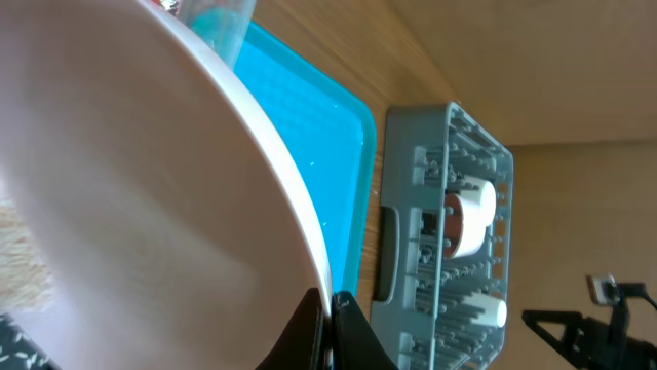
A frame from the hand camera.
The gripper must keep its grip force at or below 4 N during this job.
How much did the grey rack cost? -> The photo can't show what the grey rack cost, so I can't tell.
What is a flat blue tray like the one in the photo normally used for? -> It is normally used for holding or carrying items.
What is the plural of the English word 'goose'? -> The plural of 'goose' is 'geese'.
Does the camera see the point at 134,207 at a greater distance than the point at 510,296? True or false? -> false
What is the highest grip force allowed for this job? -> The highest grip force allowed is 4 N.
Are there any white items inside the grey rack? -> Yes, there are white items inside the grey rack.
